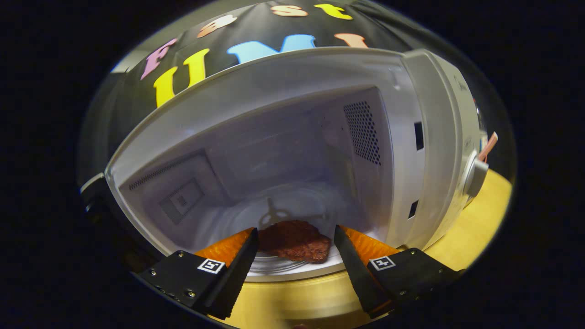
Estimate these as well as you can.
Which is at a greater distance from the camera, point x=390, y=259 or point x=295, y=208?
point x=295, y=208
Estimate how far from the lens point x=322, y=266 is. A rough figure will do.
roughly 115 millimeters
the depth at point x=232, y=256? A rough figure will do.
roughly 83 millimeters
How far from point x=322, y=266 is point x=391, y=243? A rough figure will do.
roughly 72 millimeters
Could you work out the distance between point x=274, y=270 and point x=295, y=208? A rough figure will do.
roughly 113 millimeters
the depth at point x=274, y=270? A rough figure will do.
roughly 125 millimeters
